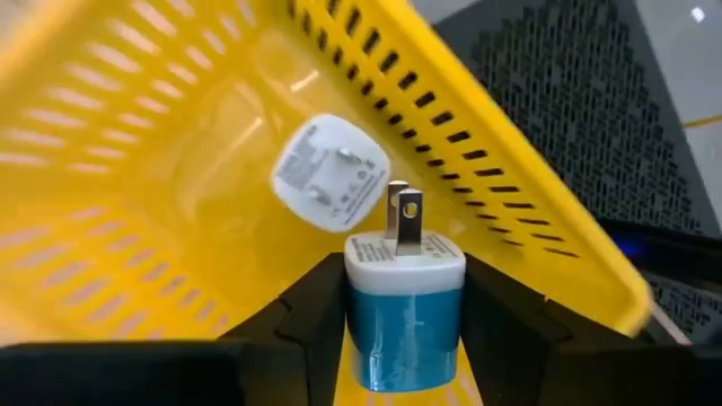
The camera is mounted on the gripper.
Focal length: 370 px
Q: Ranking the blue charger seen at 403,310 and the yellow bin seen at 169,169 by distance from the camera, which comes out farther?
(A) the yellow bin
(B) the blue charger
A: (A) the yellow bin
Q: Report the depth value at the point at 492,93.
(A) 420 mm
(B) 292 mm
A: (A) 420 mm
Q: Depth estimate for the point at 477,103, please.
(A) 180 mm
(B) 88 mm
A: (B) 88 mm
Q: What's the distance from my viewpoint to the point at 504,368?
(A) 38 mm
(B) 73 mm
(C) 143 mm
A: (B) 73 mm
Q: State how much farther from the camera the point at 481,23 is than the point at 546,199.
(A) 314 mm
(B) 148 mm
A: (A) 314 mm
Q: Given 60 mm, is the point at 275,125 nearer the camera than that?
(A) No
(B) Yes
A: (A) No
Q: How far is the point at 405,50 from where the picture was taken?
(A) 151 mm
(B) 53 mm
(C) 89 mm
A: (C) 89 mm
